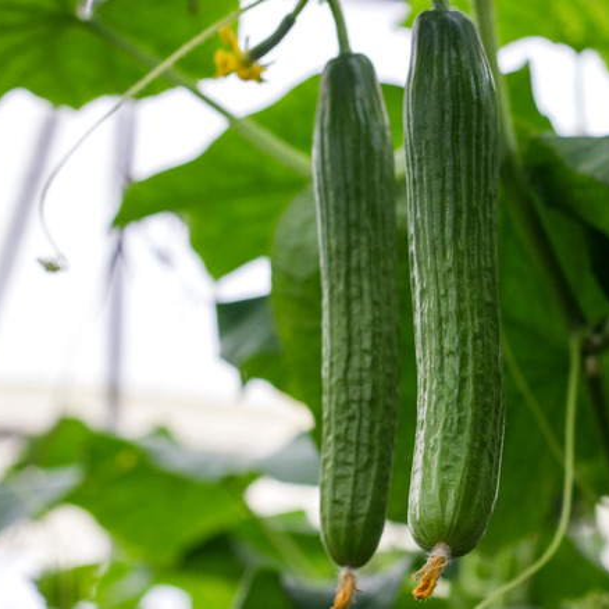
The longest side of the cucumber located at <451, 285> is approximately 18.9 centimetres.
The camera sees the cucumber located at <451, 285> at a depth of 50.1 centimetres.
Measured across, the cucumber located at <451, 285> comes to 2.7 centimetres.
